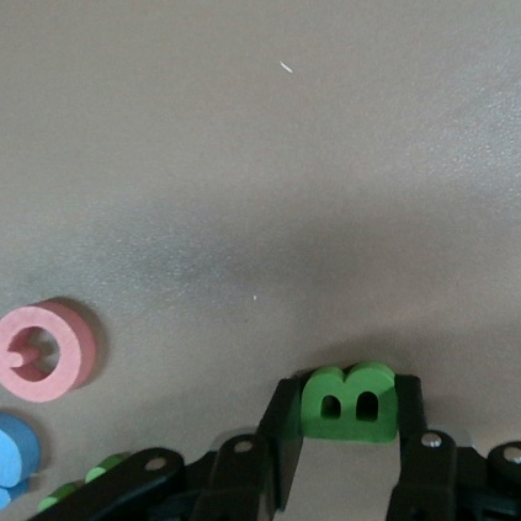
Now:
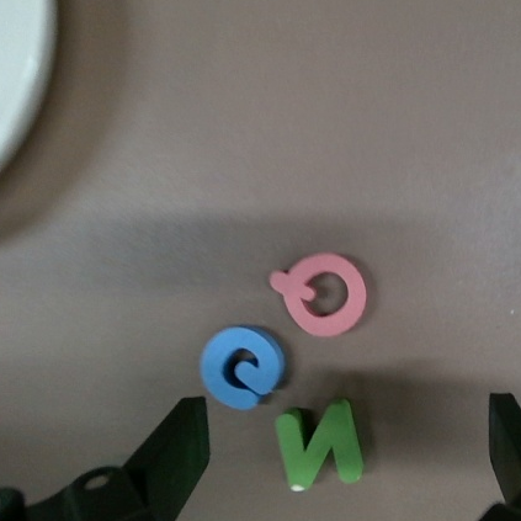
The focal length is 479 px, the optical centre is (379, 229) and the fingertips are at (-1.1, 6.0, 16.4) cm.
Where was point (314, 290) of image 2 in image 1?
[26, 351]
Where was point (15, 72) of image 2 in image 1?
out of view
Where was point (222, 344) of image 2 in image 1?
out of view
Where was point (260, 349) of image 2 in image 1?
out of view
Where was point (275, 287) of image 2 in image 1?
out of view
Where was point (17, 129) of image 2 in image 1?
out of view
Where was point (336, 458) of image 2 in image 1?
out of view
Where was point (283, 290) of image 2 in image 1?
out of view
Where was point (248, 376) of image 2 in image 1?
out of view
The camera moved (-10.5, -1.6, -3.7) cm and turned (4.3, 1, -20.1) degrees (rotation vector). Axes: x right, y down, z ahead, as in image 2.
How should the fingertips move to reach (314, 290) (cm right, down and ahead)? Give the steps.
In image 1: (26, 351)
Lens distortion: small
Corrected for the turn = (26, 351) rotated by (-4.3, -1, 20.1) degrees = (-19, 256)
Parallax in x = -19 - 314 = -333 px
Pixels from centre = -19 - 379 = -398 px
Depth = (focal length · move right - pixels from centre · move ahead) / parallax = (479 · (-10.5) - (-398) · (-3.7)) / (-333) = (-5029.5 - 1472.6) / (-333) = -6502.1 / (-333) = 19.5 cm
Right of the camera = (x - centre x) · depth / focal length = (314 - 379) · 19.5 / 479 = -2.6 cm
Down from the camera = (y - centre y) · depth / focal length = (290 - 229) · 19.5 / 479 = 2.5 cm
Offset = (right, down, depth) - fingertips = (-2.6, 2.5, 19.5) - (-1.1, 6.0, 16.4) = (-1.5, -3.5, 3.1) cm
Between the fingers? no
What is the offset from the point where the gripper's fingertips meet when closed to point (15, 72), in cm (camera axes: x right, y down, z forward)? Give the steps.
In image 1: out of view, so can't triangulate
Depth ≈ 18.8 cm
Right of the camera ≈ -14.5 cm
Down from the camera ≈ -6.3 cm
Offset = (right, down, depth) - fingertips = (-14.5, -6.3, 18.8) - (-1.1, 6.0, 16.4) = (-13.4, -12.3, 2.4) cm
Between the fingers? no
